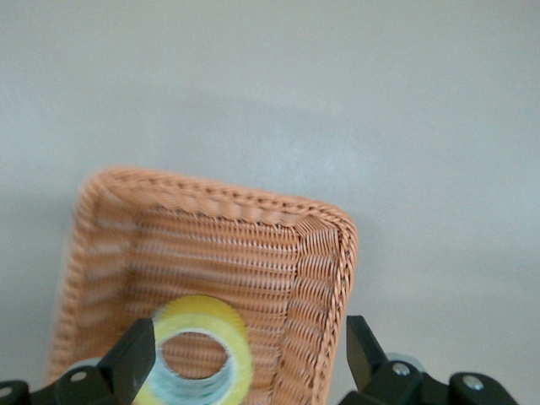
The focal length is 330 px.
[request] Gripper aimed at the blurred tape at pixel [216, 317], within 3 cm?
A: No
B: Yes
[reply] A
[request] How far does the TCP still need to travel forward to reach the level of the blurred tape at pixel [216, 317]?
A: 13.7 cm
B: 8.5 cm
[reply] A
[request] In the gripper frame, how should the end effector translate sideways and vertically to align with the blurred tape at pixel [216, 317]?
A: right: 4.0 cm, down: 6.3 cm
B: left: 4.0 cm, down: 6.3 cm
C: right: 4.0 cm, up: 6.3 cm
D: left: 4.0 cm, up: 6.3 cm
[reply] B
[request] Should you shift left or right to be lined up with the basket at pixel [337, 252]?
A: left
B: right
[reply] B
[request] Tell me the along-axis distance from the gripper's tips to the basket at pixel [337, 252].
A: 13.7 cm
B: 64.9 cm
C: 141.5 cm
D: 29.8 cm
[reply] A
